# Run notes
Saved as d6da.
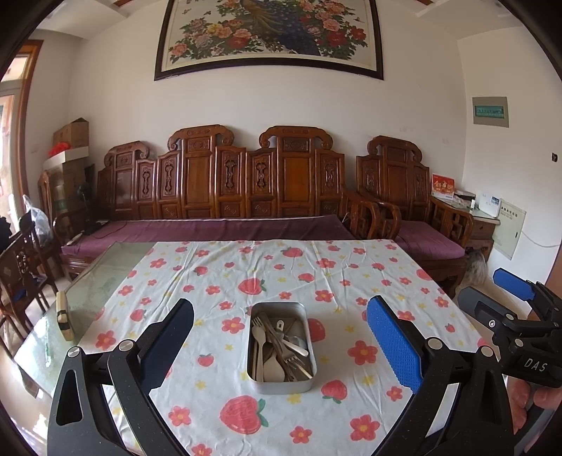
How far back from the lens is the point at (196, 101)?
1.280 metres
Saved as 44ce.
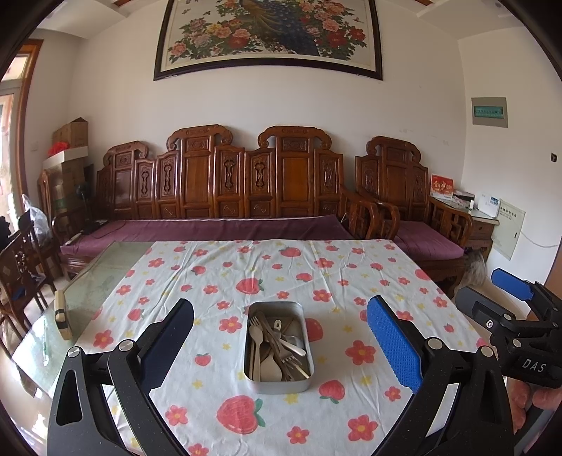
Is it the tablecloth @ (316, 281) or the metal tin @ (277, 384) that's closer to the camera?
the metal tin
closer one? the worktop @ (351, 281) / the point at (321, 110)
the worktop @ (351, 281)
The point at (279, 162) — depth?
1.435 metres
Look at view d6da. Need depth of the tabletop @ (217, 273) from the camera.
0.677 metres
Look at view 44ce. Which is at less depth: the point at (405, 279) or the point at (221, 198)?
the point at (405, 279)
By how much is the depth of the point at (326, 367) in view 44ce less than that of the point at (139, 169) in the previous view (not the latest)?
1.022 metres
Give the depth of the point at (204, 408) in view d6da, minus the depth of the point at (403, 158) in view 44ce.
-1.159 metres
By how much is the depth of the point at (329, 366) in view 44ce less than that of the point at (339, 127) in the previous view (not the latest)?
1.028 metres
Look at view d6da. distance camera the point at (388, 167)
1.452 metres
